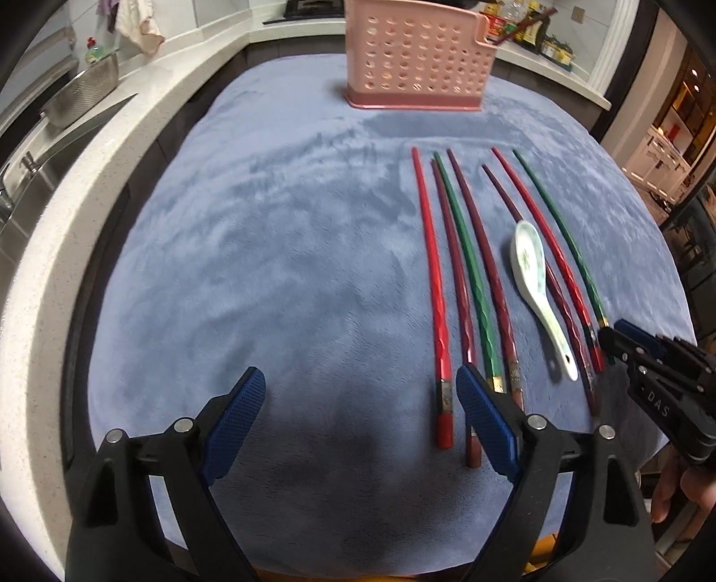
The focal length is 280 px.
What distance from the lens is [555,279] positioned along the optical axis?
0.173 m

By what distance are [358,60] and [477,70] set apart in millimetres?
151

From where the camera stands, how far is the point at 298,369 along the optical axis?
14.5cm

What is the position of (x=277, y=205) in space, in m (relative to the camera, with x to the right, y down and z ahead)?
(-0.060, -0.064, 0.193)

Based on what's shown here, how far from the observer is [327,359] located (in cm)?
14.8

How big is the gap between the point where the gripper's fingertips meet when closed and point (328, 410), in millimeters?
34

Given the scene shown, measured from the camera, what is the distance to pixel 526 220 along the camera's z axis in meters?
0.203

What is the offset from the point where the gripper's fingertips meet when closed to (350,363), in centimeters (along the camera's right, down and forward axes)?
(-0.4, 0.6, 1.8)

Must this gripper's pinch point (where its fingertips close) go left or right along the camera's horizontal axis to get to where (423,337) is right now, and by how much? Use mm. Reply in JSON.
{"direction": "right", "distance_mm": 38}

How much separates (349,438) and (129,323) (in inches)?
6.73

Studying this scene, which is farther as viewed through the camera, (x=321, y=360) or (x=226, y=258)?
(x=226, y=258)

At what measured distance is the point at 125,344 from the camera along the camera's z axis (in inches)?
5.56

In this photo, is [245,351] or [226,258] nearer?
[245,351]

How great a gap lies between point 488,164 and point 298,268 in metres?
0.210

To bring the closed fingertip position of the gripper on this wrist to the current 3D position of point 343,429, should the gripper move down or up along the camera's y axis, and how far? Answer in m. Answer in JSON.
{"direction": "down", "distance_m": 0.039}

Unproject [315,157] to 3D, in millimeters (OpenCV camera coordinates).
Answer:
(-38, -118, 224)

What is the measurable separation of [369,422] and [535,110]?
0.517 m

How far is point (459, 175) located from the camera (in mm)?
217

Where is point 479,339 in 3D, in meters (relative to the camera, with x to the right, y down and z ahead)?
(0.075, 0.030, 0.157)

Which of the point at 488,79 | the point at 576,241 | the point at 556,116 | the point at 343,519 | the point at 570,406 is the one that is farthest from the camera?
the point at 488,79

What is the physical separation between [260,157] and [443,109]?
234mm

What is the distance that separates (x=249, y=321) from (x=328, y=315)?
4.8cm

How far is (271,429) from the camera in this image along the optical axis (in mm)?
130

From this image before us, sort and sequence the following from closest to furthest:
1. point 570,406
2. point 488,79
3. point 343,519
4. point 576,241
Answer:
point 343,519 → point 570,406 → point 576,241 → point 488,79

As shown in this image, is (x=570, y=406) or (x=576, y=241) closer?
(x=570, y=406)

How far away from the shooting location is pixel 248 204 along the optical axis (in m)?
0.193

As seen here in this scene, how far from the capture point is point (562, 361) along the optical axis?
0.133 metres
